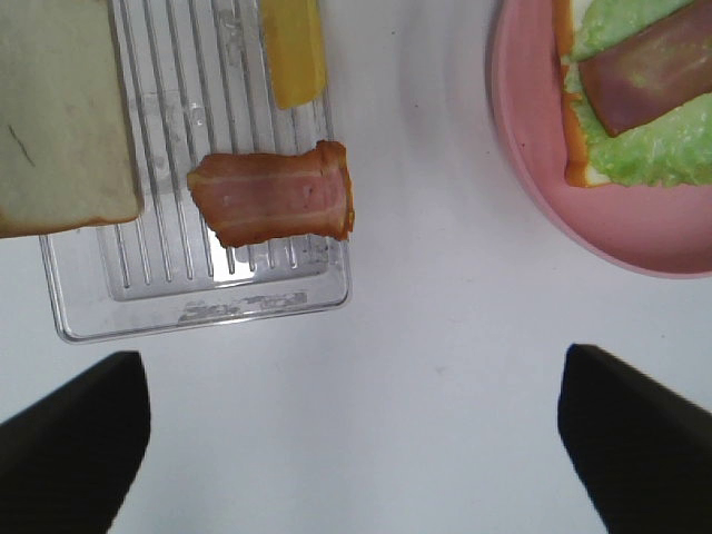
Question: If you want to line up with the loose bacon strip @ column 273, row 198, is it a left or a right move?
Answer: Left, I think.

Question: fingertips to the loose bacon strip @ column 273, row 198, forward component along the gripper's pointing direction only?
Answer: 0.18 m ahead.

